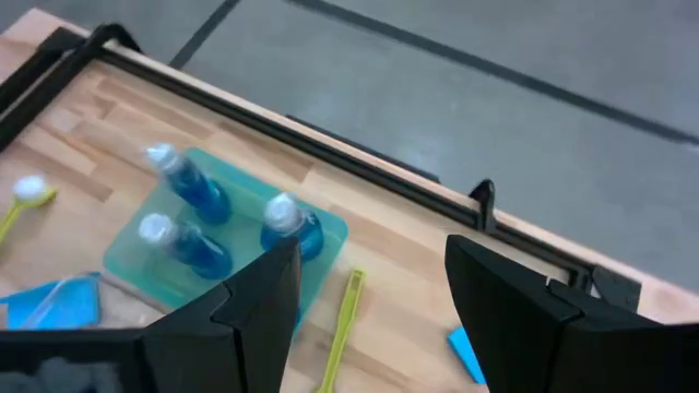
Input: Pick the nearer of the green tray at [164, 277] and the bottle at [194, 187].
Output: The bottle
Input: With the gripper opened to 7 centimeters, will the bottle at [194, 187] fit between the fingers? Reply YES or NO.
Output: YES
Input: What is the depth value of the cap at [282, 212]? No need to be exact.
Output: 0.34 meters
